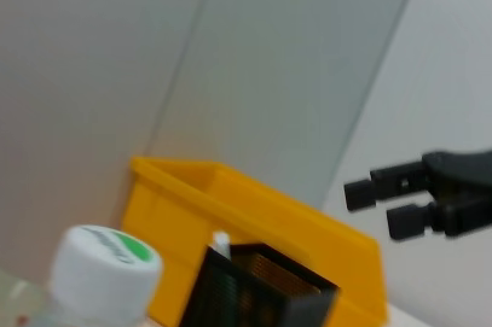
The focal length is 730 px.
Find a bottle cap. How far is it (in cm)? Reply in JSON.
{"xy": [106, 272], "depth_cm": 21.0}
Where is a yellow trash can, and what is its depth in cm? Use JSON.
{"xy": [184, 200], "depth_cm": 59.9}
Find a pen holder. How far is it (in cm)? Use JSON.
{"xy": [256, 309], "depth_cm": 46.4}
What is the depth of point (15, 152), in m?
0.529
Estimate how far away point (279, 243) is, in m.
0.545
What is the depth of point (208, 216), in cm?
58.6
